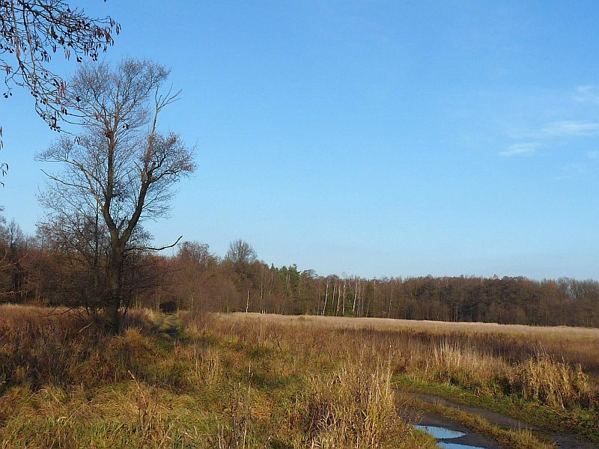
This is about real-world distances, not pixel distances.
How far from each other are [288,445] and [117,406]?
2.53 metres

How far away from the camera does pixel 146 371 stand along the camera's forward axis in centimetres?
1107

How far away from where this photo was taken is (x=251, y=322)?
1211 inches

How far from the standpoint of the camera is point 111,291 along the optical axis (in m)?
15.6

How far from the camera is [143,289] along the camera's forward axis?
18.2m

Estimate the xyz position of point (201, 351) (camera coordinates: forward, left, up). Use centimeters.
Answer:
(1361, 259, -337)

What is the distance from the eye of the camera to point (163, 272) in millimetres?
19391

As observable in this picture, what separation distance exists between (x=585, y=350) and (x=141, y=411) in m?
24.6

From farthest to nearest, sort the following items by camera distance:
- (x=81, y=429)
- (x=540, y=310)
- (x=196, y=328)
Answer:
1. (x=540, y=310)
2. (x=196, y=328)
3. (x=81, y=429)

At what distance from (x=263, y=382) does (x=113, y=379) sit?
10.4ft

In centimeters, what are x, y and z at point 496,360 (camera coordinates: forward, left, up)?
(1686, -649, -447)

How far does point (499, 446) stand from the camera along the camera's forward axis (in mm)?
8758

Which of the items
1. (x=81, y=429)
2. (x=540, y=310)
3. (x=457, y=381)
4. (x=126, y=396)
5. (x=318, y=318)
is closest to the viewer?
(x=81, y=429)

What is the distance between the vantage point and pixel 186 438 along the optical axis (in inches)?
243

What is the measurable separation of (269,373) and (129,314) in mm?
15030

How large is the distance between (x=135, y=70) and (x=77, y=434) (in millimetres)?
13363

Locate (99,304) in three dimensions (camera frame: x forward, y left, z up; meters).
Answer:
(16.36, 6.39, -2.54)

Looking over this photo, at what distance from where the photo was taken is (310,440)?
635 centimetres

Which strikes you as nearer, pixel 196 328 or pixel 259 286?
pixel 196 328

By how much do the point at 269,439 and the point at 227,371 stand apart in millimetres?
6009

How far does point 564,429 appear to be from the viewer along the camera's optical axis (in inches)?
400

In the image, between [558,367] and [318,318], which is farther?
[318,318]

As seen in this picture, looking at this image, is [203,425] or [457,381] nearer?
[203,425]
